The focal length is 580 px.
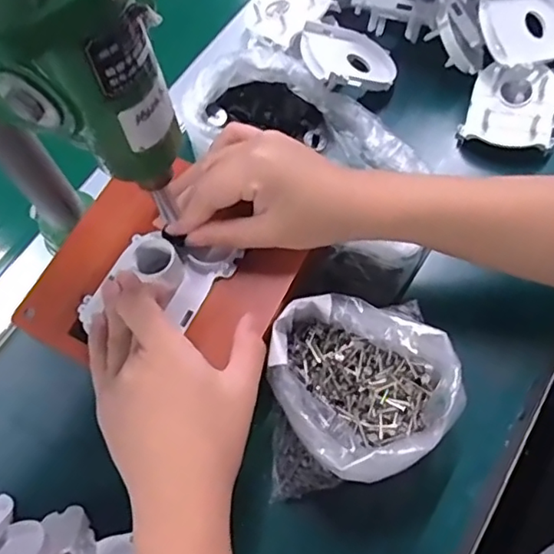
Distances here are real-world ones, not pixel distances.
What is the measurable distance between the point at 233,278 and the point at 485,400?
7.27 inches

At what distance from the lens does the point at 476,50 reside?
0.482 meters

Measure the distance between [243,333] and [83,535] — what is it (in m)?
0.163

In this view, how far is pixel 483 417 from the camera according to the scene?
37.8cm

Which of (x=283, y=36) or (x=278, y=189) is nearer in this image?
(x=278, y=189)

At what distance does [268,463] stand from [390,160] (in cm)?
24.9

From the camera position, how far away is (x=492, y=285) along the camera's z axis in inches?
16.09

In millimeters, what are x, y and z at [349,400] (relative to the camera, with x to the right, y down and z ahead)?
(44, 75, 352)

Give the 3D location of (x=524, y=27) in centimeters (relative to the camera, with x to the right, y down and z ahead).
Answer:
(19.7, -19.9, 46.1)

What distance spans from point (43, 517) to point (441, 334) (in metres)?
0.272

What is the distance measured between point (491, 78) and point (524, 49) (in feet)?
0.102

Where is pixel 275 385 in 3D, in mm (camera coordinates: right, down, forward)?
(-1, 63, 338)

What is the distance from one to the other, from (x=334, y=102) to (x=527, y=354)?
246 mm

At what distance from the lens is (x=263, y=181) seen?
319 millimetres

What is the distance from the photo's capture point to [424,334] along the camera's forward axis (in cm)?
34.1

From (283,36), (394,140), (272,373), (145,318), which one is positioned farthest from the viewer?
(283,36)

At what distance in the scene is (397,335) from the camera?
0.346 m

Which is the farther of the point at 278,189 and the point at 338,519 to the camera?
the point at 338,519

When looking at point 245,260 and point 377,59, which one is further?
point 377,59

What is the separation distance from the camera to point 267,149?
320mm

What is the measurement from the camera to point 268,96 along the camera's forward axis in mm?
490

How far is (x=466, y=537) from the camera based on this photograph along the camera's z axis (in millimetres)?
351

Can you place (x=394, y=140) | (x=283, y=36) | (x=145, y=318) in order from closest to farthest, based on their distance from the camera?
(x=145, y=318)
(x=394, y=140)
(x=283, y=36)
